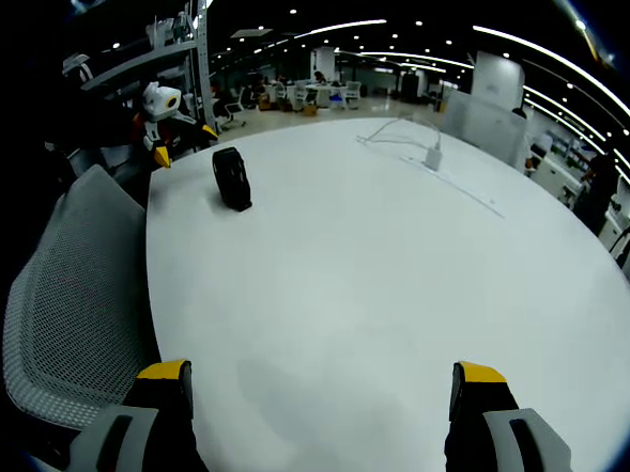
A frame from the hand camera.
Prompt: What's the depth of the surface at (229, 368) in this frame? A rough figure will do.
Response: Around 16 centimeters.

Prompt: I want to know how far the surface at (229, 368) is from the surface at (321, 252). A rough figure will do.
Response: Around 17 centimeters.

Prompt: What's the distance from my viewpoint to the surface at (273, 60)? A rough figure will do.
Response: Around 376 centimeters.

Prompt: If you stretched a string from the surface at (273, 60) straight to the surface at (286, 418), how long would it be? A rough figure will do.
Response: Around 546 centimeters.

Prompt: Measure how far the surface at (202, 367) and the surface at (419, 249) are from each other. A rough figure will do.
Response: Around 28 centimeters.

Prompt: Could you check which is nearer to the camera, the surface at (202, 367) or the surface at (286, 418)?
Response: The surface at (286, 418).

